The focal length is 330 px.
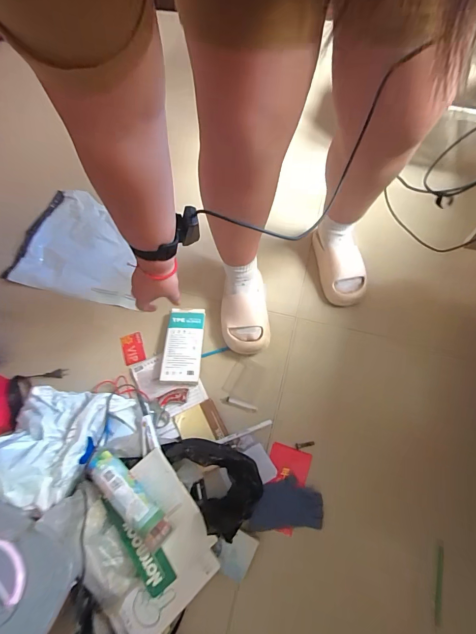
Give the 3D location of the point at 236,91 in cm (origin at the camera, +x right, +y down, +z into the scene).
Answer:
(-0.2, -28.4, 41.9)

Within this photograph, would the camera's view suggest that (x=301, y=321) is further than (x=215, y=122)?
Yes

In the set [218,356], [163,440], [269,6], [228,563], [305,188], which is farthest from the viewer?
[305,188]

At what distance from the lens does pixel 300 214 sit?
1058mm

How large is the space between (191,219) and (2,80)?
5.393ft

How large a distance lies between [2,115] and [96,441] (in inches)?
61.15

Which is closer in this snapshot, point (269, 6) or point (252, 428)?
point (269, 6)

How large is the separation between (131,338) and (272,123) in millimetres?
617

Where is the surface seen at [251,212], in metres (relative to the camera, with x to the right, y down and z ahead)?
(0.025, -0.195, 0.620)

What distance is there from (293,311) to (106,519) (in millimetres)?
634

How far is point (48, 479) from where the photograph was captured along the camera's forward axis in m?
0.63

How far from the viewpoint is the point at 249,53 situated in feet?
1.29

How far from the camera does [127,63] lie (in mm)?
254

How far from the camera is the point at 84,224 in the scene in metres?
1.03

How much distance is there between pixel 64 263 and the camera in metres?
0.98

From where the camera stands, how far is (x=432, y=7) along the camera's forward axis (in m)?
0.37

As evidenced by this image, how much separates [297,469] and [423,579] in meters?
0.29

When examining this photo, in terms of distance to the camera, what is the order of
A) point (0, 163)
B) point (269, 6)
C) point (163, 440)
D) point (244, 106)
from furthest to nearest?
point (0, 163)
point (163, 440)
point (244, 106)
point (269, 6)

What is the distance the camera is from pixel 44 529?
22.20 inches

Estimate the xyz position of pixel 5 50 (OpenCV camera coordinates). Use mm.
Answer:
(-1036, -1189, 1483)

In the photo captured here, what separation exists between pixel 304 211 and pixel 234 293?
422 millimetres

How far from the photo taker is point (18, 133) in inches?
58.67

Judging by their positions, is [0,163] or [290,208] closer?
[290,208]
